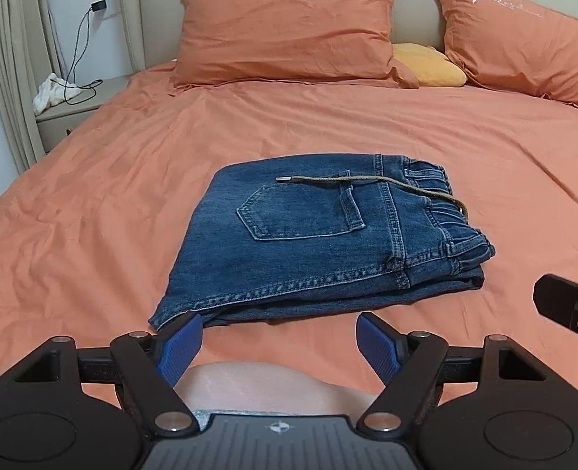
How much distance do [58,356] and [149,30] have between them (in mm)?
1371

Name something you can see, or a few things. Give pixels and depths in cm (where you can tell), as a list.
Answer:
- tan drawstring [369, 178]: 38.7 cm
- orange bed sheet [87, 220]

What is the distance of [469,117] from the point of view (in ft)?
2.25

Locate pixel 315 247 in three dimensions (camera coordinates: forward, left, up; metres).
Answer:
(0.308, -0.023, -0.010)

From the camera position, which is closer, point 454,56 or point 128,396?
point 128,396

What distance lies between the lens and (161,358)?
3.67 inches

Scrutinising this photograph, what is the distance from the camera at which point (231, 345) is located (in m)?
0.27

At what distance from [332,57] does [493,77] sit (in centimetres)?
48.4

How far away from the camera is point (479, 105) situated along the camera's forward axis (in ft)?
2.49

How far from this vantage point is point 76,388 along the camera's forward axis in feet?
0.21

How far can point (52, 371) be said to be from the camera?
0.250 feet

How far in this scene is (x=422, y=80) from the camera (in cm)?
87.3

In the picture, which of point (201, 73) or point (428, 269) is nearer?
point (428, 269)

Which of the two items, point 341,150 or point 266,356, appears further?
point 341,150

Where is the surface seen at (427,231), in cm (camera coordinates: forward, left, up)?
(30.9, -12.5, 0.3)

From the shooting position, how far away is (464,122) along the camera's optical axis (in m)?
0.67

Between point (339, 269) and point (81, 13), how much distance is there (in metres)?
1.64

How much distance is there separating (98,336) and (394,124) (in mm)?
618
